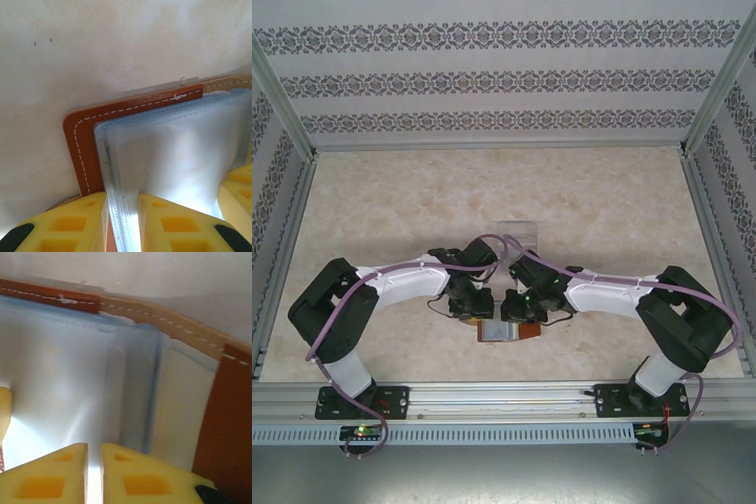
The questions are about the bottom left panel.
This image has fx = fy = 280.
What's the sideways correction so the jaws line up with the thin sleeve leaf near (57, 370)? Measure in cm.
1.3 cm left
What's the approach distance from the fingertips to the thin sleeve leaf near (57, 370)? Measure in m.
0.014 m
